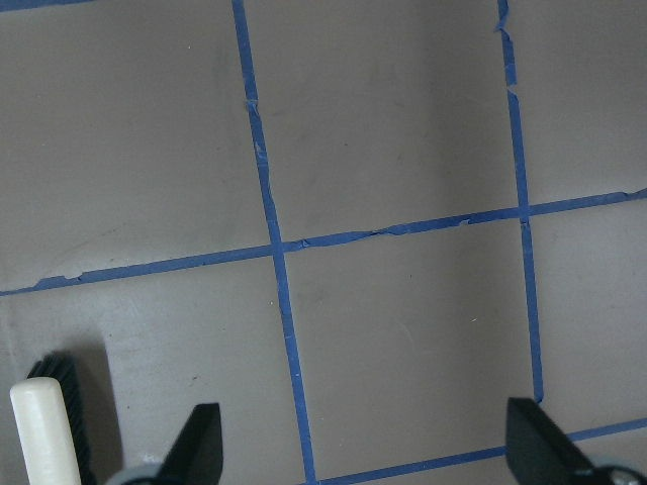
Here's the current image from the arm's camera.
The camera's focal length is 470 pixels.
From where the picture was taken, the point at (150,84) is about 40.5 centimetres away.
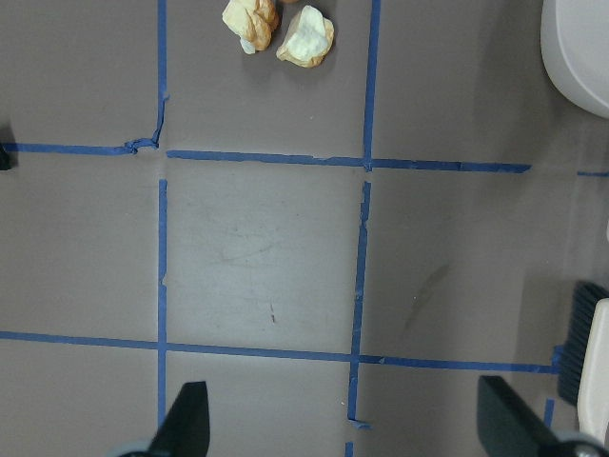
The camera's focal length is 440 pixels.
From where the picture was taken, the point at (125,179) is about 52.7 centimetres away.
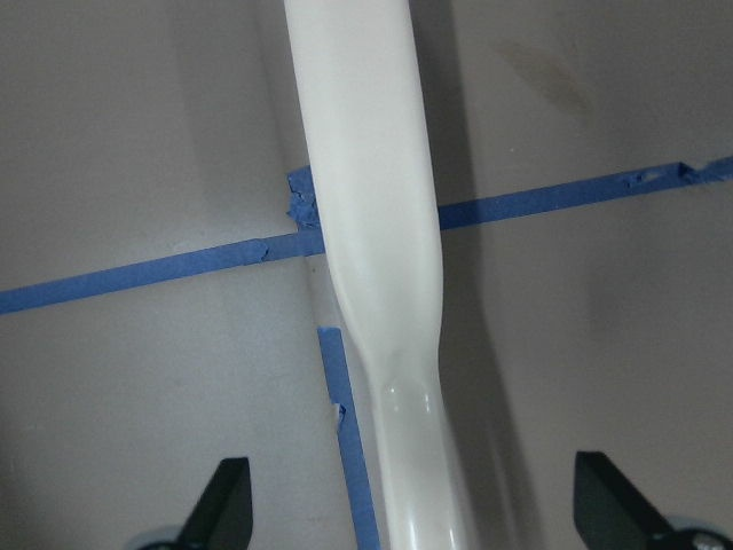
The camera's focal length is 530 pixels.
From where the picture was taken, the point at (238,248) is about 22.5 centimetres away.
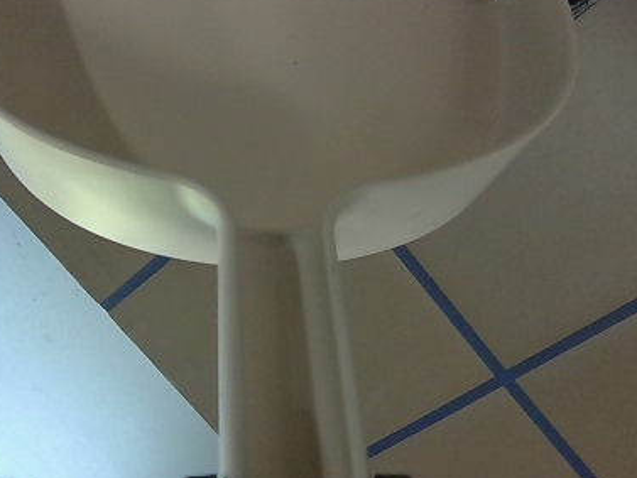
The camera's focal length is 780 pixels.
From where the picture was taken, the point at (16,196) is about 63.1 centimetres away.
